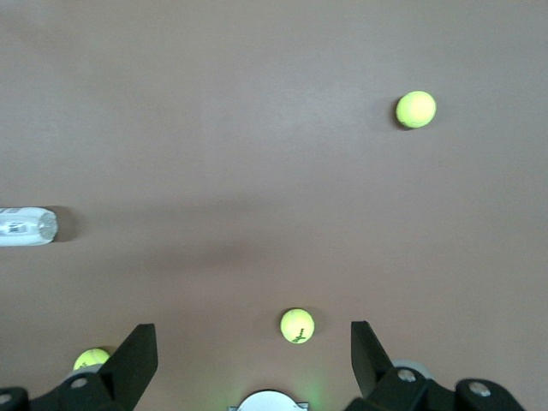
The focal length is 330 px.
| depth at the spot at pixel (314, 83) (inches) | 24.9 |
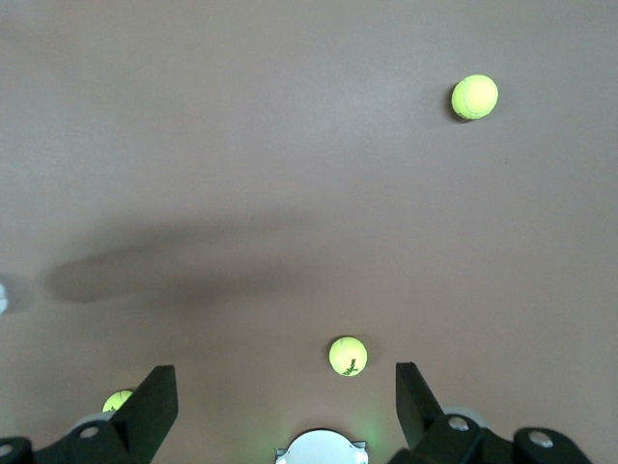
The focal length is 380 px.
| depth at the spot at pixel (360, 385) (inches) | 28.7 |
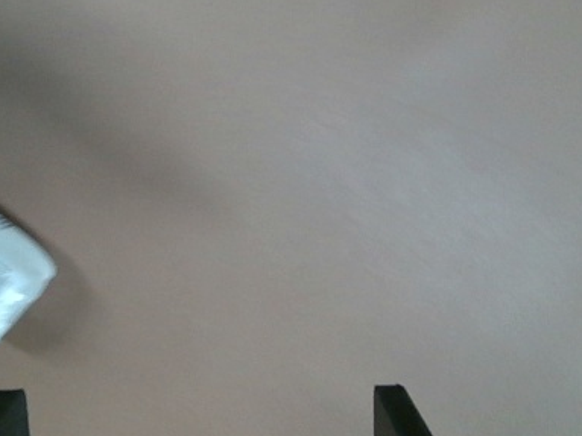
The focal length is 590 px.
| depth at the spot at pixel (72, 418) (inches) | 16.5 |
